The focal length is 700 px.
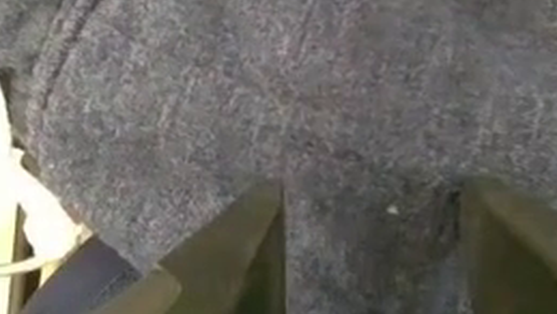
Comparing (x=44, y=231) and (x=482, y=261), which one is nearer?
(x=482, y=261)

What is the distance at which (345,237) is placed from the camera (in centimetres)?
11.6

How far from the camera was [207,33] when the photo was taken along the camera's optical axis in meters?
0.12

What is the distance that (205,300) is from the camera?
68 millimetres

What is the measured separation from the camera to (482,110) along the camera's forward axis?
0.364 feet

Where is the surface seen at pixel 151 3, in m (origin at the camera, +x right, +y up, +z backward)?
(-0.022, 0.027, -0.123)

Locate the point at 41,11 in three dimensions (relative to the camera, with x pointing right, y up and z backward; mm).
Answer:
(-44, 27, -129)

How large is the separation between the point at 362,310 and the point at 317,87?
3.7cm

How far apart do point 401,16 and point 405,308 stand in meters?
0.05

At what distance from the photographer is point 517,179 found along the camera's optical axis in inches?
4.29

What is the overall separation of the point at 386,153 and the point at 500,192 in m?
0.02

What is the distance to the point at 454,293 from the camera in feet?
0.37

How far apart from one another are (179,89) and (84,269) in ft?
0.19

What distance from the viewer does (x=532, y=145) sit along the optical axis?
10.9 centimetres

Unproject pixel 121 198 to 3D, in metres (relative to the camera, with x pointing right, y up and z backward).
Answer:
(-0.028, -0.007, -0.130)

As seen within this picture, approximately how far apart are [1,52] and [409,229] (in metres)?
0.08

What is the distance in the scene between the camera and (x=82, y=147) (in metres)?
0.13

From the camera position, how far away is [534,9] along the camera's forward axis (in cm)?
11.9

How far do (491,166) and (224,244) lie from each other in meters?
0.05

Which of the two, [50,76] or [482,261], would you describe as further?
[50,76]
